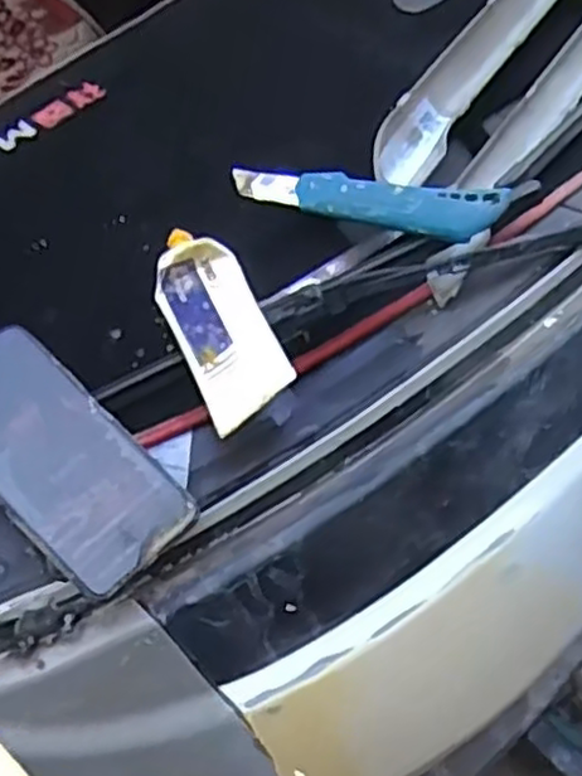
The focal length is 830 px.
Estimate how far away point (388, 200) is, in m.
0.552
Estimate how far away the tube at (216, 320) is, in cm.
50.9
